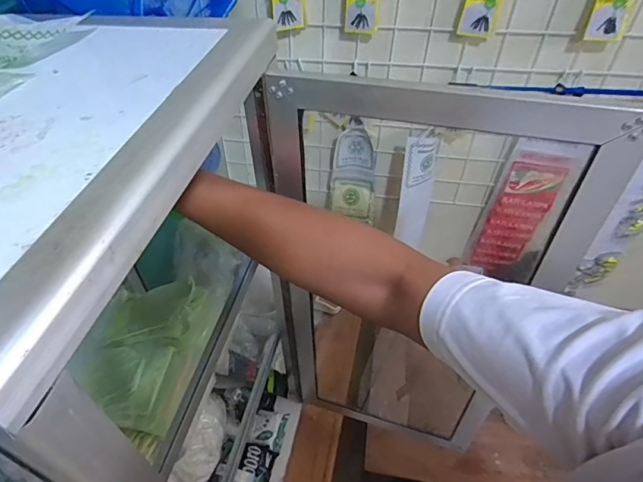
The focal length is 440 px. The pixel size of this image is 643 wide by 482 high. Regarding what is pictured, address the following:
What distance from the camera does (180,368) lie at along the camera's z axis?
0.554 metres

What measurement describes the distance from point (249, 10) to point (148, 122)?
0.571 m

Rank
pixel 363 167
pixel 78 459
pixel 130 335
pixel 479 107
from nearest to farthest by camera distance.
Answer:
pixel 78 459 < pixel 479 107 < pixel 130 335 < pixel 363 167

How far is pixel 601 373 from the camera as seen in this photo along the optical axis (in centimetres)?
26.1

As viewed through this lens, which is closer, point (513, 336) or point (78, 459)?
point (78, 459)

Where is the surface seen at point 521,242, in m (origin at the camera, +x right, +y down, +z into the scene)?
(0.416, 0.006, 0.966)

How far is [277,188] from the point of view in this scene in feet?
1.496

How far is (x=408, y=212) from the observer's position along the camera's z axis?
893 millimetres

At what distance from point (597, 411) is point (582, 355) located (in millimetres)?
32

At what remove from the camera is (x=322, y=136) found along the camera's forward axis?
0.893 metres

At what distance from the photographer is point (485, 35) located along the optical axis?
2.384ft

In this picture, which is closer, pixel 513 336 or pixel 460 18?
pixel 513 336

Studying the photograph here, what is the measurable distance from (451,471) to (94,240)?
88.6 centimetres

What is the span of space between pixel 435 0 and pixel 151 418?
2.380 ft

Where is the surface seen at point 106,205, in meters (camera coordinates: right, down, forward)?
(-0.106, -0.017, 0.209)

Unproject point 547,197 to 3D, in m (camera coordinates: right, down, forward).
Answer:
(0.421, -0.080, 0.871)

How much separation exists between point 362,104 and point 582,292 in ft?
2.795

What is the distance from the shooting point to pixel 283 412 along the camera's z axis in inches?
30.79

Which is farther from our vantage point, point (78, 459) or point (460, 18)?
point (460, 18)

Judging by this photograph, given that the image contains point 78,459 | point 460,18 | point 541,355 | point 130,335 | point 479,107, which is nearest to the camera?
point 78,459

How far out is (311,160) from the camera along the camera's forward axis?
94.9 cm

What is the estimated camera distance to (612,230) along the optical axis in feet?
2.945

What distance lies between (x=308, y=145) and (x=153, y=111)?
66.7 cm
